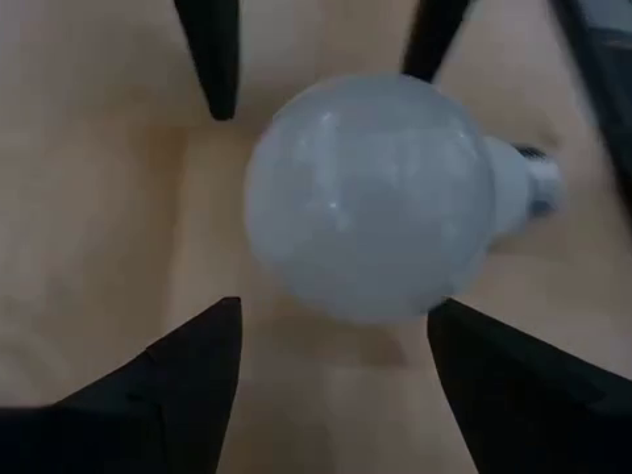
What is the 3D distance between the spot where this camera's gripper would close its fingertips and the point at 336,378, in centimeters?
2.1

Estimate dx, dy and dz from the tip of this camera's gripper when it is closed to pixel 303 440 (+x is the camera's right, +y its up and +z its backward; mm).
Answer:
(-8, -33, -1)

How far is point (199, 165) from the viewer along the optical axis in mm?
139

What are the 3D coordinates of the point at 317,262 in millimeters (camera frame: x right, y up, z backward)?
(0, -5, -88)

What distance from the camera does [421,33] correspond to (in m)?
0.112

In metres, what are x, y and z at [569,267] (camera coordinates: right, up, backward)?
(0.087, -0.011, -0.150)

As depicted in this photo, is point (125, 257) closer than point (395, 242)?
No

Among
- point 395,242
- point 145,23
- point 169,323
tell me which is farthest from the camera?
point 145,23

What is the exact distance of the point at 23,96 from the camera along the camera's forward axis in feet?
0.449

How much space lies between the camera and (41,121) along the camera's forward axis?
134 mm

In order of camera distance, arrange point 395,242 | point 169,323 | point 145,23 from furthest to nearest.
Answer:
point 145,23
point 169,323
point 395,242

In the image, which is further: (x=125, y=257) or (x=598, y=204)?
(x=598, y=204)

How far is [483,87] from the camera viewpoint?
0.180 meters

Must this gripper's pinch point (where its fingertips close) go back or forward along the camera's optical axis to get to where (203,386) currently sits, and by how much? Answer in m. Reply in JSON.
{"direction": "back", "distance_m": 0.036}

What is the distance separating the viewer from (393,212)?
8.6cm

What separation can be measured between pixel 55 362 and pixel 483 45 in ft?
0.662

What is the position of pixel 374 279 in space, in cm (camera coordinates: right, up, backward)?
(1.2, -0.9, -8.7)

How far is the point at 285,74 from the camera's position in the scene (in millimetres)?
162

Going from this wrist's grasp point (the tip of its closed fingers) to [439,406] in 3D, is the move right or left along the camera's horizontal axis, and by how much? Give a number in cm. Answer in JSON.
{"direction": "right", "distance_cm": 3.0}

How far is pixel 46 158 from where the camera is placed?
0.129 meters

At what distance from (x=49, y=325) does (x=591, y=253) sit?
17.5cm

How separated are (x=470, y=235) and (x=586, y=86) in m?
0.148

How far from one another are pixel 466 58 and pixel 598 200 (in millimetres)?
78

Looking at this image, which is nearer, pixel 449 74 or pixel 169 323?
pixel 169 323

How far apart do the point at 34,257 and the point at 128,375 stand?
7.4cm

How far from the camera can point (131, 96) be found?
14.5 cm

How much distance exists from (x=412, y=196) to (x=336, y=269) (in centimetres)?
2.1
